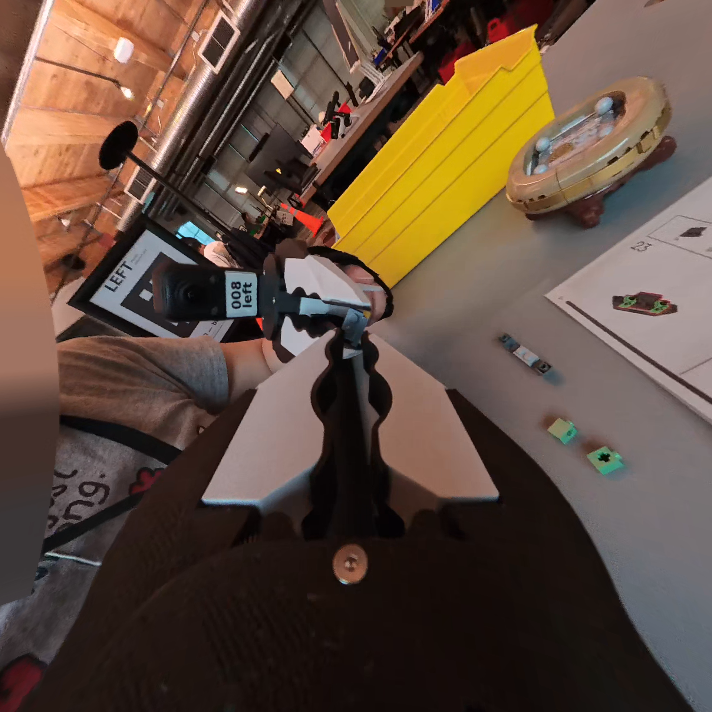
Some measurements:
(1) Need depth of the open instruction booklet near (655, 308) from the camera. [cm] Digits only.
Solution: 16.8
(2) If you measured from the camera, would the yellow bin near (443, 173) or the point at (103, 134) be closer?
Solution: yellow bin near (443, 173)
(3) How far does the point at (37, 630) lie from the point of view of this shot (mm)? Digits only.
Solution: 186
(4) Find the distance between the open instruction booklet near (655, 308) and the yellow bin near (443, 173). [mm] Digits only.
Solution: 246
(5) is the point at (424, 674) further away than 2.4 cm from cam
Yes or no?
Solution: yes
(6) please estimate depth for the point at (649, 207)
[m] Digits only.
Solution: 0.205
